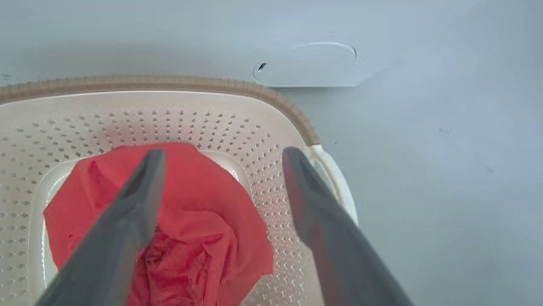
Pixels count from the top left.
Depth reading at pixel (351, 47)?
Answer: 313 millimeters
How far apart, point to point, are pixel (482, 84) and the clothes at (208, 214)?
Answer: 555 millimeters
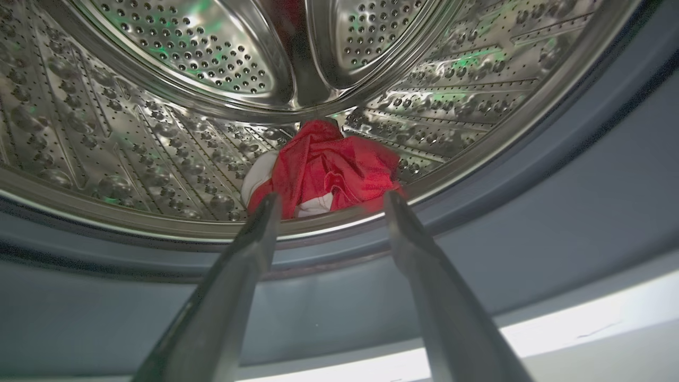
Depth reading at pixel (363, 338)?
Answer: 161 millimeters
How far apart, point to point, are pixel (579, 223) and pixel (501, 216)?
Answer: 41 millimeters
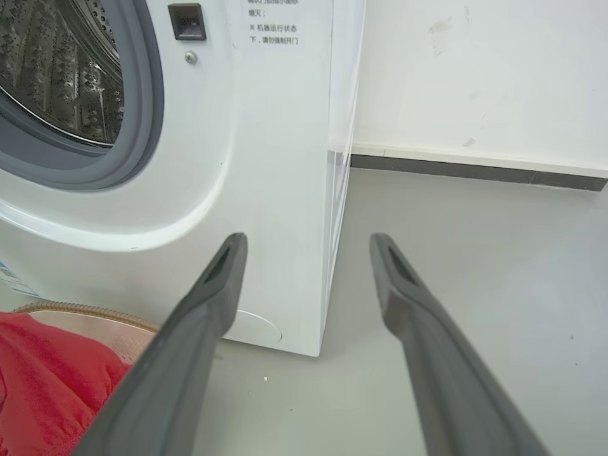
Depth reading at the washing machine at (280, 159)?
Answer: 247 millimeters
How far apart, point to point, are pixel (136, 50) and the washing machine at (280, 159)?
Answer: 133 millimeters
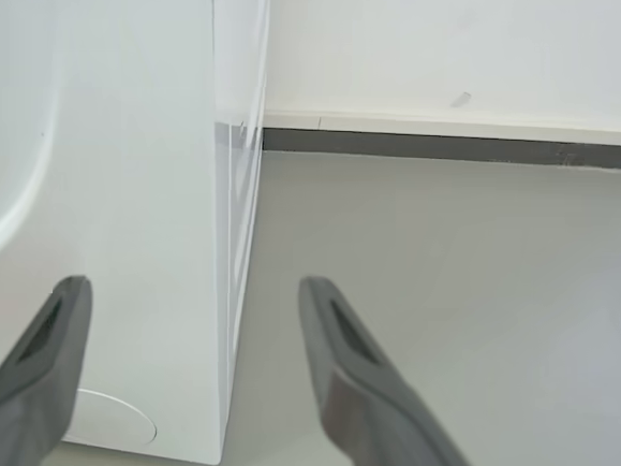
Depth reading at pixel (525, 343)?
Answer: 687 millimeters
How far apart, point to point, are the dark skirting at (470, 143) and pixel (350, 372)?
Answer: 898 millimeters
